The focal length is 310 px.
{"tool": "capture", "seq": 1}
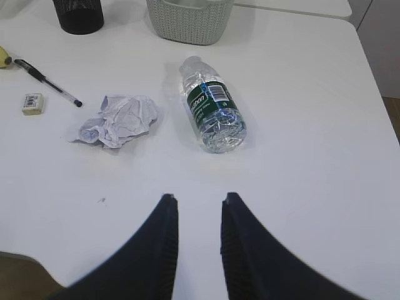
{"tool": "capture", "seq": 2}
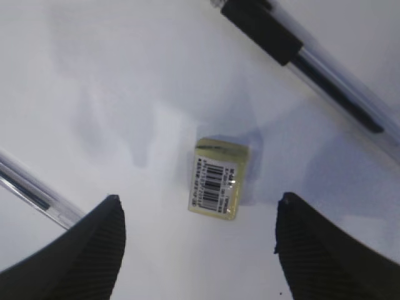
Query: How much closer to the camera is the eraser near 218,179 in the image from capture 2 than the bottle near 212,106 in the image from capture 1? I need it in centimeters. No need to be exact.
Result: 27 cm
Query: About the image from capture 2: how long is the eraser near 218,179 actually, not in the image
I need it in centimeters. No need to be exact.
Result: 3 cm
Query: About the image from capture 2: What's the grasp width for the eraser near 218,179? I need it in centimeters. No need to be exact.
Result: 2 cm
